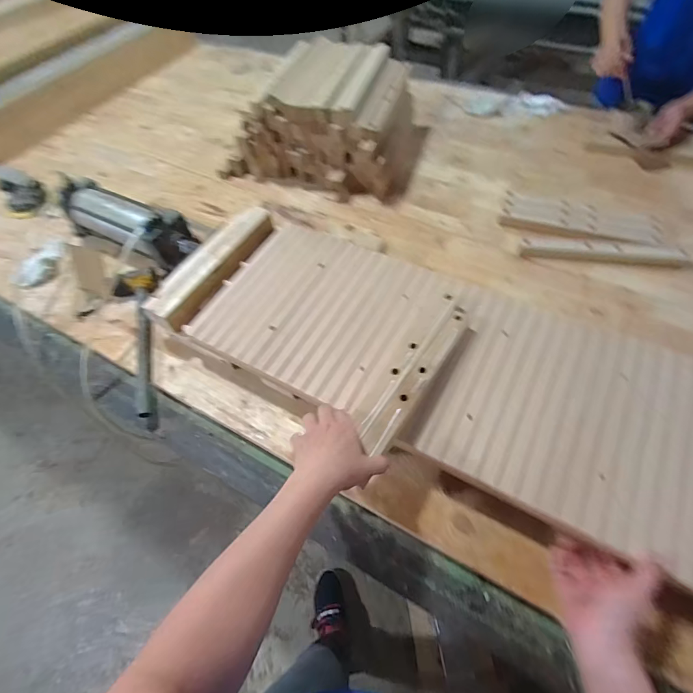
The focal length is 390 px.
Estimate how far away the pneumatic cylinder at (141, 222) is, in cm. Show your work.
Edges: (58, 190), (197, 247)
True size ≈ 32.8 cm
Size in pixels = √((197 − 58)² + (247 − 190)²) = 150 px
Distance from the camera = focal length × true size / size in pixels = 390 × 32.8 / 150 = 85.3 cm
